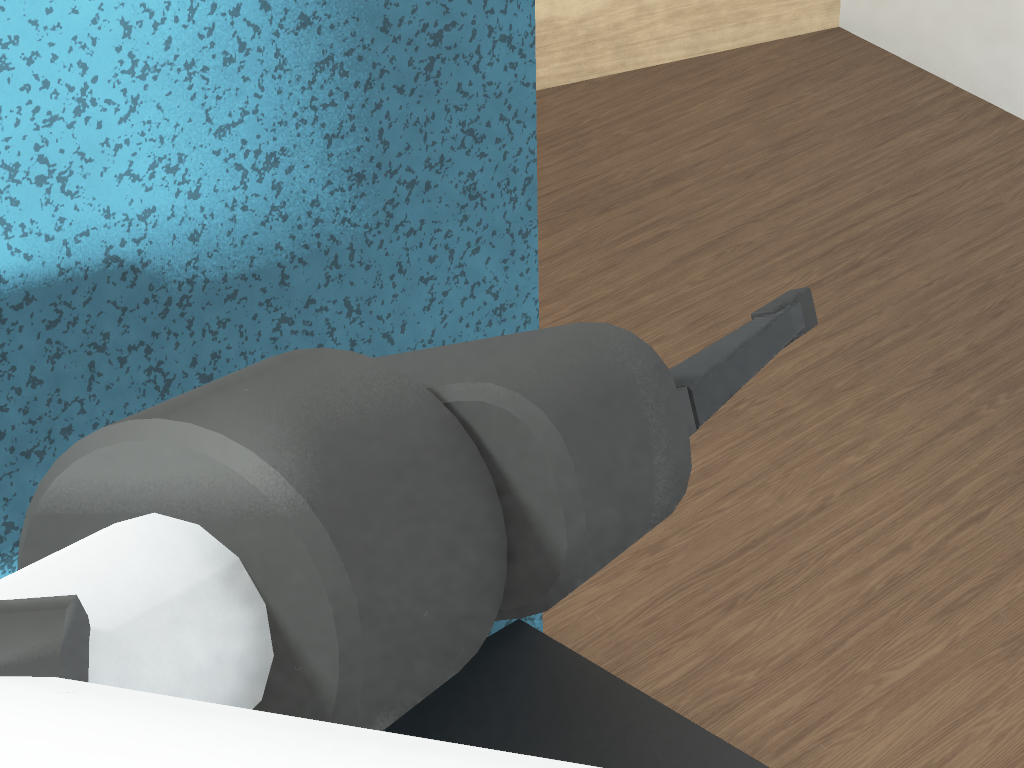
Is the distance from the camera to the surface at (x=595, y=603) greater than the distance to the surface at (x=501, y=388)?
Yep

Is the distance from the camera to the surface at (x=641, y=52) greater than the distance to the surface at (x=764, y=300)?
Yep

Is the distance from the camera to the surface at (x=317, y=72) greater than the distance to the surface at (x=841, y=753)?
Nope

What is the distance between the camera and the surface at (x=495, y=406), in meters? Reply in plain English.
It's about 0.38m away.

